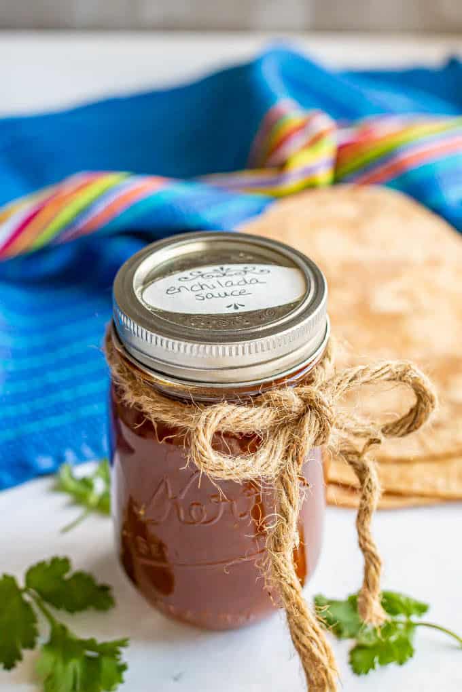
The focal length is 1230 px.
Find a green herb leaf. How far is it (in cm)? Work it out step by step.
Position in the image: (68, 587)
Endpoints: (27, 571), (113, 604)
Span in pixels = sqrt((113 - 27)**2 + (604 - 571)**2) = 92 px
Real span ~ 3.5 cm
Depth = focal length * real span / span in pixels = 1230 * 3.5 / 92 = 46.8 cm
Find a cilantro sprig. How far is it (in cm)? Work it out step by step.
Position in the image: (85, 490)
Endpoints: (61, 465), (109, 513)
Span in pixels = sqrt((109 - 61)**2 + (513 - 465)**2) = 68 px
Real span ~ 2.8 cm
Depth = focal length * real span / span in pixels = 1230 * 2.8 / 68 = 50.6 cm
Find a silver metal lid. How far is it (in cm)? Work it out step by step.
Position in the image: (219, 308)
Endpoints: (113, 304), (325, 312)
Span in pixels = sqrt((325 - 113)**2 + (312 - 304)**2) = 212 px
Real span ~ 7.0 cm
Depth = focal length * real span / span in pixels = 1230 * 7.0 / 212 = 40.6 cm
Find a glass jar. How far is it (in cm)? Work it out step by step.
Position in the image: (210, 359)
Endpoints: (199, 625), (221, 235)
Span in pixels = sqrt((221 - 199)**2 + (625 - 235)**2) = 391 px
Real span ~ 13.3 cm
Depth = focal length * real span / span in pixels = 1230 * 13.3 / 391 = 41.8 cm
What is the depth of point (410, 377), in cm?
40.7
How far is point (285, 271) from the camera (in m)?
0.429
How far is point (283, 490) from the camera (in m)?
0.386
